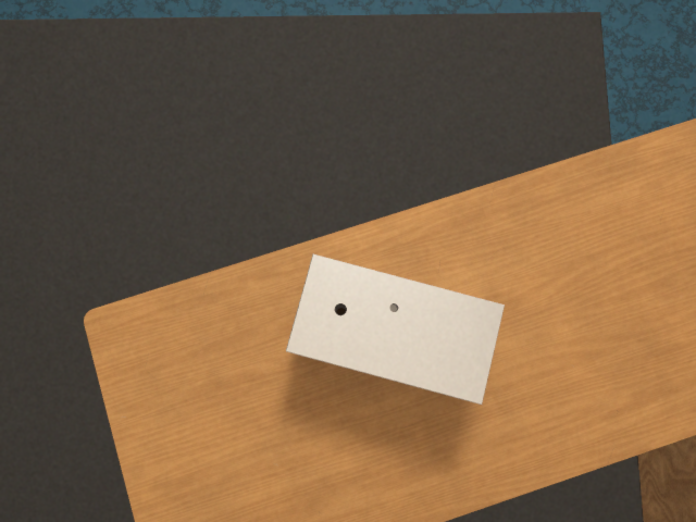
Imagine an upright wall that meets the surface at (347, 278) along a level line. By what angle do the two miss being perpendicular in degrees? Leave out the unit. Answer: 0
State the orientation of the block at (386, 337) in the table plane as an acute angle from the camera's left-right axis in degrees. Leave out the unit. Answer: 15
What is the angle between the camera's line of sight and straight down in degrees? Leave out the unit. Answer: 8
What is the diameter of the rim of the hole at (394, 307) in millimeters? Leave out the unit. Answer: 6
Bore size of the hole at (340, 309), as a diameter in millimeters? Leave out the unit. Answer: 8
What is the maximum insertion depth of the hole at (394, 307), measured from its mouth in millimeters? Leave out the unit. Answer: 12
